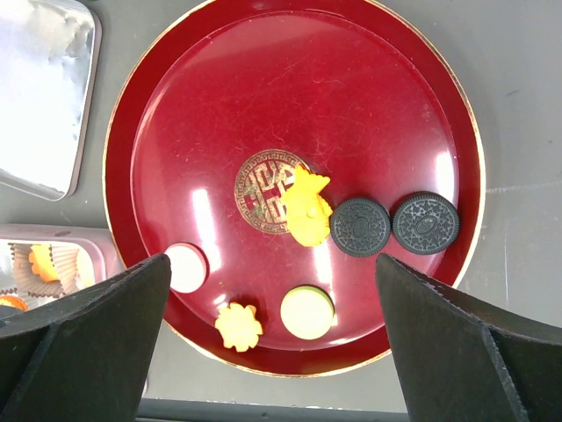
In this frame, does nudging the yellow flower at pixel (237, 324) right put more distance between it and the gripper? Reply YES or NO. NO
Name the horizontal side of the plate at pixel (252, 88), as seen in the picture, where the gripper is. right
Judging by the image, which way, down or up, should the yellow flower at pixel (237, 324) go to reach the plate at pixel (252, 88)? up
Along the gripper's pointing axis, does a displacement of 40 centimeters bring the fingertips beyond the plane level with the plate at pixel (252, 88)? Reply YES or NO. YES
